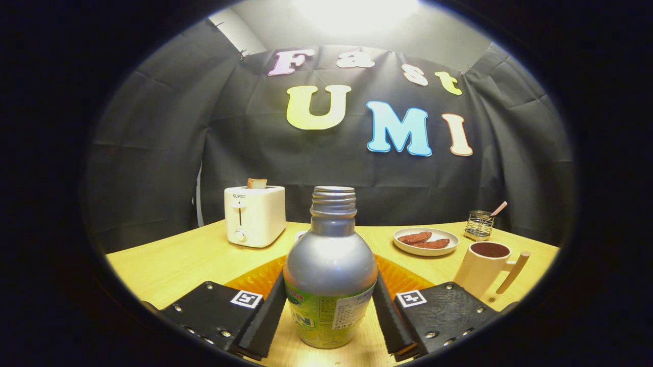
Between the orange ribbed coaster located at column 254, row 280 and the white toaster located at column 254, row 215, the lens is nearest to the orange ribbed coaster.
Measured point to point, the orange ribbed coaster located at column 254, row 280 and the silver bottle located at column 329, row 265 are 5.7 centimetres apart.
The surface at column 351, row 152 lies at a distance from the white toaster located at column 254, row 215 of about 48.0 centimetres.
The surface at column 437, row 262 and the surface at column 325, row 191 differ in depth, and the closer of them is the surface at column 325, row 191.
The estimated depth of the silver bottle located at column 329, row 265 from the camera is 8.4 centimetres.
